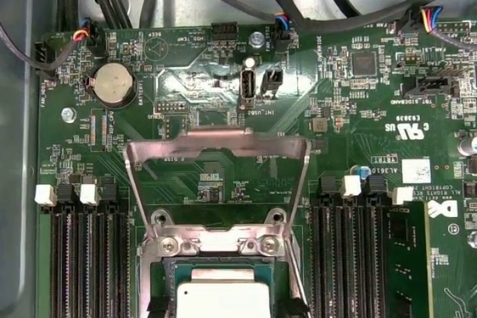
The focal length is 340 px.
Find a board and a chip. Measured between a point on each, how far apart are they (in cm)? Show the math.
Board: at (342, 97), depth: about 16.3 cm
Chip: at (364, 62), depth: about 16.3 cm
Offset across the image: about 2.1 cm
Depth offset = 16.3 - 16.3 = 0.0 cm
Distance = sqrt(offset across the image^2 + depth offset^2) = sqrt(2.1^2 + 0.0^2) = 2.1 cm
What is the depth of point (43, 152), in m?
0.168
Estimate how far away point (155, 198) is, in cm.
16.4
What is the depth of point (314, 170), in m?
0.161
